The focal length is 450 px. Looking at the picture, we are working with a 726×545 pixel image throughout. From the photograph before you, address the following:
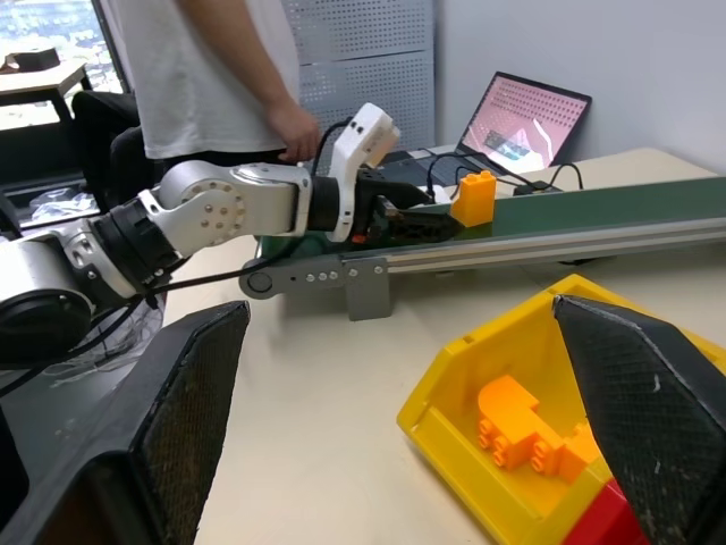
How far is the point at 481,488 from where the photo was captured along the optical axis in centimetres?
24.8

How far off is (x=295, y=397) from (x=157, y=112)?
2.334ft

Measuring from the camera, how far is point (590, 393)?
0.289 ft

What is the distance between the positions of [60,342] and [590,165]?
75.5 cm

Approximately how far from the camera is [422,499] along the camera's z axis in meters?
0.282

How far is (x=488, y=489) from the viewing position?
9.65 inches

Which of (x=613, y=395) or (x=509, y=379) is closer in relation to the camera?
(x=613, y=395)

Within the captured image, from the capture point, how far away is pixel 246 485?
11.90 inches

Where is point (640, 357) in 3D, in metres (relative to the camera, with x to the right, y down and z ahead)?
(0.047, 0.014, 0.073)

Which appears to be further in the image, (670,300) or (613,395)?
(670,300)

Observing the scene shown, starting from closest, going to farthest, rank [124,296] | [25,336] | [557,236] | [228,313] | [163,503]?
[163,503], [228,313], [25,336], [124,296], [557,236]

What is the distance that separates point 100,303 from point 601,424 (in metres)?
0.338

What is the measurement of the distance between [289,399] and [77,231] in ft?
0.667

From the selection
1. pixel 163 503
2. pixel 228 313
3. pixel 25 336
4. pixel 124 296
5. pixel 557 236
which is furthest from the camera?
pixel 557 236

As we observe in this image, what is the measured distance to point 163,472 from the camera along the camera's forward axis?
0.204 ft

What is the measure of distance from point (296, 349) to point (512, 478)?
0.209 metres

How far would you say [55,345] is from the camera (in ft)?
0.988

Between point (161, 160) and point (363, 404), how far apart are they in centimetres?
75.4

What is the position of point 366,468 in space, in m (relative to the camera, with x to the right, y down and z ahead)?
(0.007, 0.133, 0.305)

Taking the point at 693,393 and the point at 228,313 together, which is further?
the point at 228,313

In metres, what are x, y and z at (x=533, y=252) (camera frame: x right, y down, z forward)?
(0.164, -0.019, 0.414)

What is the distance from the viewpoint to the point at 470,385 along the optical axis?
0.307 metres

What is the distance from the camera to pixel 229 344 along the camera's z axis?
90 mm
